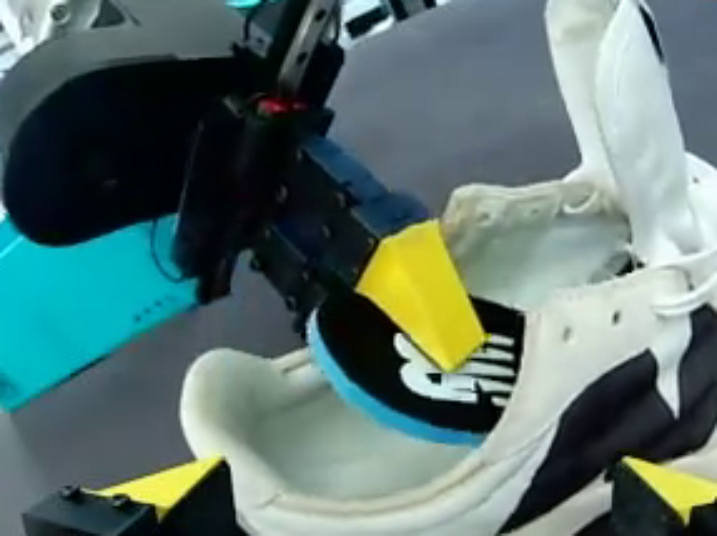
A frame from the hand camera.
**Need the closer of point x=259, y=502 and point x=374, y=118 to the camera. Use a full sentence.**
Of the two, point x=259, y=502 and point x=374, y=118, the one nearest the camera is point x=259, y=502.

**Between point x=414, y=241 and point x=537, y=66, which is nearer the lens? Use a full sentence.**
Of point x=537, y=66 and point x=414, y=241, the one in front from the camera's view is point x=414, y=241.

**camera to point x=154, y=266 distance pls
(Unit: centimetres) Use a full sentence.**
Point x=154, y=266 is at a depth of 42.2cm.

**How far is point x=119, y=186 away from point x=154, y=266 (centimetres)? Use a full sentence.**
The actual distance between point x=119, y=186 and point x=154, y=266 is close to 28.3cm.

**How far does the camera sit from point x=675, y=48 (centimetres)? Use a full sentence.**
Along the camera's viewing axis, point x=675, y=48 is 41.3cm out.

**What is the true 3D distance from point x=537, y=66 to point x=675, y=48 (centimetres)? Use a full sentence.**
Measured point to point, point x=537, y=66 and point x=675, y=48 are 15.0cm apart.

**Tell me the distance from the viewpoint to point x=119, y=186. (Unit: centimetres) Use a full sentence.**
The estimated depth of point x=119, y=186 from the camera is 15.7cm.

